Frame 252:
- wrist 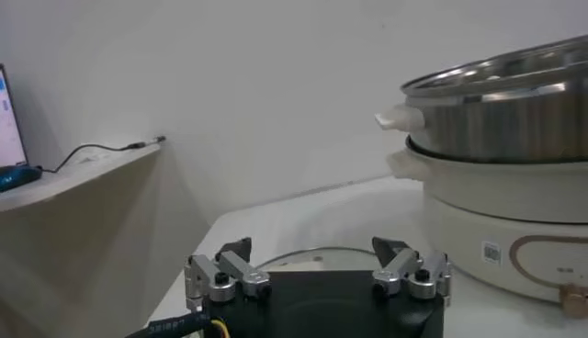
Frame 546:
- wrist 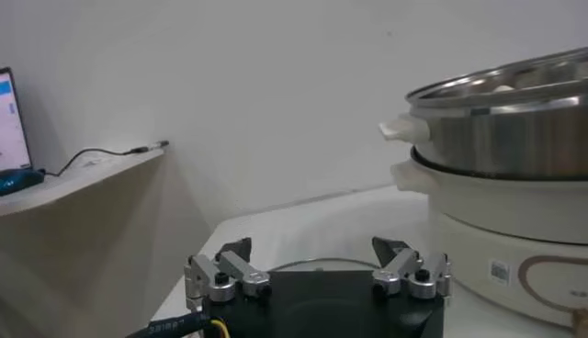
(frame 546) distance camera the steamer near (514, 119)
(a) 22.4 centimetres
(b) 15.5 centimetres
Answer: a
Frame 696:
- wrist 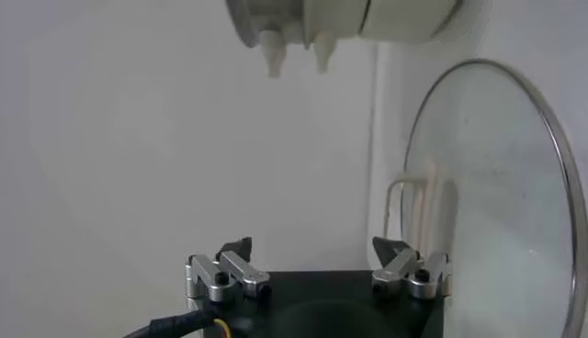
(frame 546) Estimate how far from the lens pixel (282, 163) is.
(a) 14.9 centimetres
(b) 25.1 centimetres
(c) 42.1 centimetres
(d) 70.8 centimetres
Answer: d
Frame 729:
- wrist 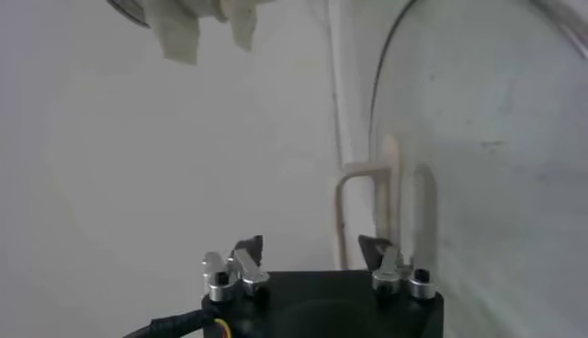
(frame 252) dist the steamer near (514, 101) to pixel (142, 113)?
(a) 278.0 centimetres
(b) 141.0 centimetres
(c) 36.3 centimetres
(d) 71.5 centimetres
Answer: d
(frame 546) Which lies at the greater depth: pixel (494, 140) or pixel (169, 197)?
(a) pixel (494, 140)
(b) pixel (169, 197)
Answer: b
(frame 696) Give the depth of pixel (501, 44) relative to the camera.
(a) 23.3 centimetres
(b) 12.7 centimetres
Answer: a
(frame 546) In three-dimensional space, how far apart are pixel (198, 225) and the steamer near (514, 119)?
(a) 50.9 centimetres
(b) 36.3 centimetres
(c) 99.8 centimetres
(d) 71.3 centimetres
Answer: d
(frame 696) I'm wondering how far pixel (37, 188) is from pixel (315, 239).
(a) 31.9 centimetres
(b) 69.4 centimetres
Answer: b
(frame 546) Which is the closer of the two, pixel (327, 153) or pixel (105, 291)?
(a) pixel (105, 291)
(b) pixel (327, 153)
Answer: b
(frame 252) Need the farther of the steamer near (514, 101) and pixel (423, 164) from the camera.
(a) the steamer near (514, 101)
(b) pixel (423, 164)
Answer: b
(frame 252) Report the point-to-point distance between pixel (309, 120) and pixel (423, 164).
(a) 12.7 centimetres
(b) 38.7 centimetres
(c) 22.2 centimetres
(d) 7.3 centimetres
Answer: b
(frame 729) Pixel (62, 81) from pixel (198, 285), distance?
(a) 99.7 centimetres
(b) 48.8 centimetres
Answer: b
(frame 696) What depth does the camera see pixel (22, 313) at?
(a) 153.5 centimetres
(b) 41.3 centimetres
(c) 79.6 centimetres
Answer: c
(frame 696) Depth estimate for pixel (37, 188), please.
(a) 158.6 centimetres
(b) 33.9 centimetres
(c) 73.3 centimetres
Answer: c
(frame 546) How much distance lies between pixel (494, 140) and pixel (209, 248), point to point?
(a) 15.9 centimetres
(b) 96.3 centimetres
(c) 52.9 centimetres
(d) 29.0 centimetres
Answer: c
